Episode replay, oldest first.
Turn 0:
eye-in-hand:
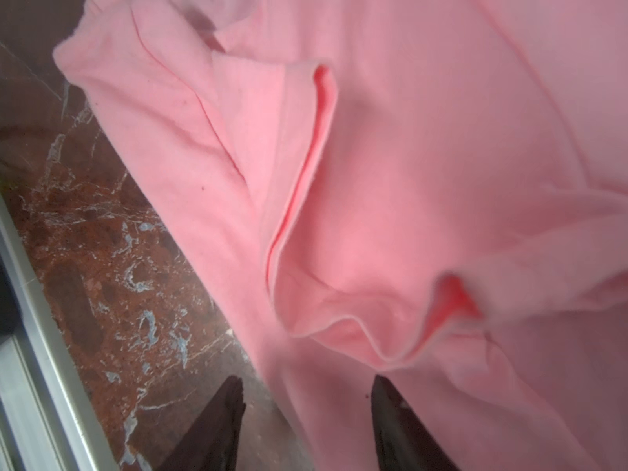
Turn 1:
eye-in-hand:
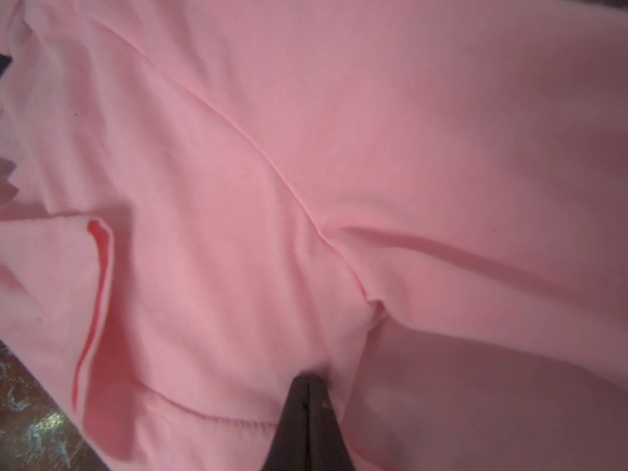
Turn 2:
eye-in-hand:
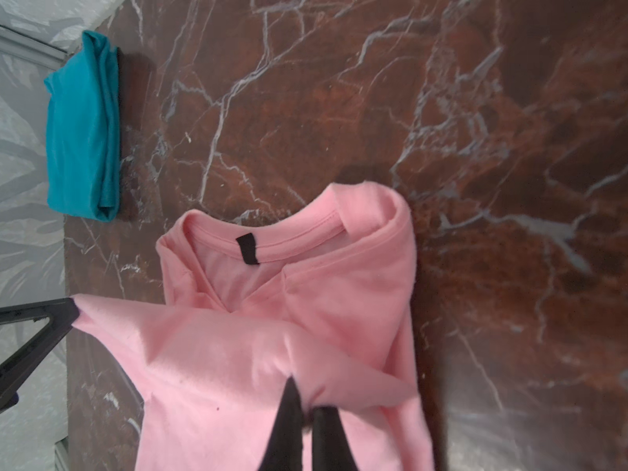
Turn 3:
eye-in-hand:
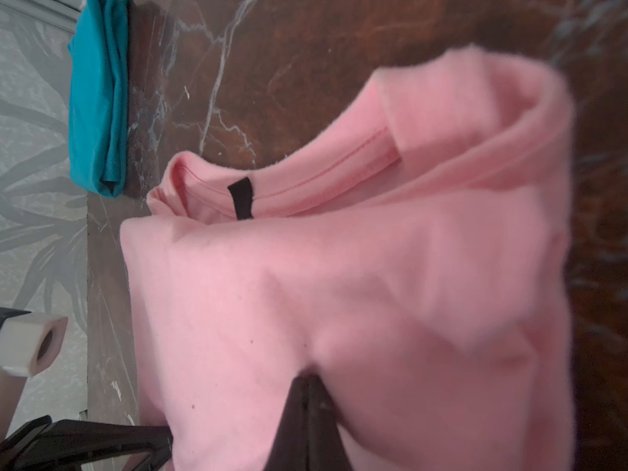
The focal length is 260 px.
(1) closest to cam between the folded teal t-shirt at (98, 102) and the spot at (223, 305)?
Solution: The spot at (223, 305).
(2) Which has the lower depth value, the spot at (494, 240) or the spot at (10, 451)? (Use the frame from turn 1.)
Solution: The spot at (494, 240).
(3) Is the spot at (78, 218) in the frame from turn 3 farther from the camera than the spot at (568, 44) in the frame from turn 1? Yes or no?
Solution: Yes.
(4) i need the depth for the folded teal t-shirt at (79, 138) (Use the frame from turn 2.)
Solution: 31.3 centimetres.
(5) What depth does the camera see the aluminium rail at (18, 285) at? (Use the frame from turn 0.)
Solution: 14.3 centimetres.
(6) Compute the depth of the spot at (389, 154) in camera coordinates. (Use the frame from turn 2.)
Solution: 13.5 centimetres.
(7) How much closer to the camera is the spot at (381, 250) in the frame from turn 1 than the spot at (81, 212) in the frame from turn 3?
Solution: 42.0 centimetres.
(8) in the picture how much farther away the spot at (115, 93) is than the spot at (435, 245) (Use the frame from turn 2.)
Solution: 17.7 centimetres.
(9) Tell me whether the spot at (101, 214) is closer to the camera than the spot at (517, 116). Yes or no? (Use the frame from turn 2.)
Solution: No.
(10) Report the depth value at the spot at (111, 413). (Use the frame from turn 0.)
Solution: 12.9 centimetres.
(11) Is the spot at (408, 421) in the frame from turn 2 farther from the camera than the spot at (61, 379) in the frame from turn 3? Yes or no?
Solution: No.
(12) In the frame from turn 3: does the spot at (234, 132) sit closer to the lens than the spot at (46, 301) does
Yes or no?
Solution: Yes.
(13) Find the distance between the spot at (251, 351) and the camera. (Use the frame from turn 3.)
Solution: 10.7 centimetres.
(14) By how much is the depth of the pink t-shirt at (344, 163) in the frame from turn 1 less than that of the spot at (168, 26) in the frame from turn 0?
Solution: 2.6 centimetres.
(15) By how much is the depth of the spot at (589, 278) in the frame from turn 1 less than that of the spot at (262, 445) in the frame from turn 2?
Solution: 8.1 centimetres.
